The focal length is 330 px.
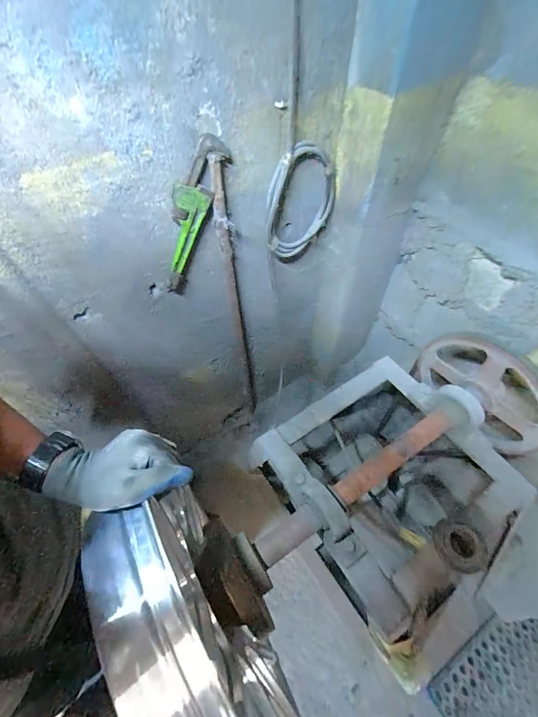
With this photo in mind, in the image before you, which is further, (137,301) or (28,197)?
(137,301)

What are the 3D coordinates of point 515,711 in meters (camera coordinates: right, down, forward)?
(0.636, 0.912, 0.846)

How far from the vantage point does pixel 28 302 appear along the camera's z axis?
1.800 feet

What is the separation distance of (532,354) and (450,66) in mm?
629

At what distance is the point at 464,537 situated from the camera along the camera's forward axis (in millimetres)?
514

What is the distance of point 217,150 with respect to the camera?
0.553m

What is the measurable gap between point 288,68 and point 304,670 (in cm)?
141.7

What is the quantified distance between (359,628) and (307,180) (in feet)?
3.896

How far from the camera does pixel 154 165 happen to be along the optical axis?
523 millimetres

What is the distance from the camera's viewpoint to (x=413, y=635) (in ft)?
1.778

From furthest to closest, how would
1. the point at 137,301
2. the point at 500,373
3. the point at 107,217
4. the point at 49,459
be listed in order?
the point at 137,301
the point at 500,373
the point at 107,217
the point at 49,459

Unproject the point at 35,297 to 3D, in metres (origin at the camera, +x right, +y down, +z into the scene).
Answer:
(-0.392, -0.102, 0.550)

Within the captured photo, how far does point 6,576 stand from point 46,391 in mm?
369

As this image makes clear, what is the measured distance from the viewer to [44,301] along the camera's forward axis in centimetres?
56.3

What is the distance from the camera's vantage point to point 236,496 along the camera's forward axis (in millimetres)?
1193

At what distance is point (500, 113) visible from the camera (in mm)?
612

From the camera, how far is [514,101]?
1.937 ft

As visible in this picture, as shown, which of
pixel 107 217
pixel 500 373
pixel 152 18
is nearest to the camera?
pixel 152 18

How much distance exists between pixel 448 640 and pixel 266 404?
0.903m

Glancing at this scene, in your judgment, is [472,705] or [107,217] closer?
[107,217]

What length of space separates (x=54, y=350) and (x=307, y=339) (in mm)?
771

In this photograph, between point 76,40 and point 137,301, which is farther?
point 137,301

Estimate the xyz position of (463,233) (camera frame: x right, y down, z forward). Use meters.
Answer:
(0.454, -0.293, 0.763)
